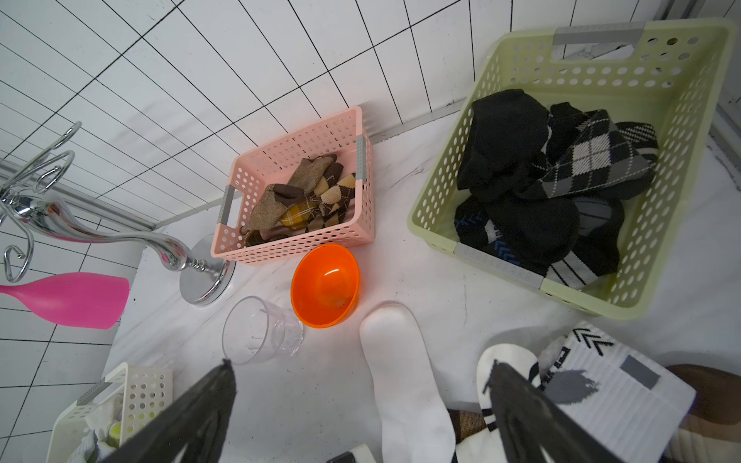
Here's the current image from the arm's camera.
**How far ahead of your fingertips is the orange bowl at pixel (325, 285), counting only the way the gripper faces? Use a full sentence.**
The forward distance from the fingertips along the gripper's pointing direction to the orange bowl at pixel (325, 285) is 26.3 cm.

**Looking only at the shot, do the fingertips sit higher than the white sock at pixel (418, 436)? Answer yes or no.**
Yes.

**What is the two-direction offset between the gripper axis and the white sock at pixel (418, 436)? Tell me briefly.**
Move the gripper 6.5 cm right and 24.1 cm down.

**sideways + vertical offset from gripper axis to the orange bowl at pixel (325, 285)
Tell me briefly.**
Move the gripper 5.7 cm left and 16.3 cm down.

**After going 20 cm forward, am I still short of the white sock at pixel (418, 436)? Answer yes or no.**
No

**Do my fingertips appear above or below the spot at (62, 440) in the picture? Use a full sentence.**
In the picture, the fingertips are above the spot at (62, 440).

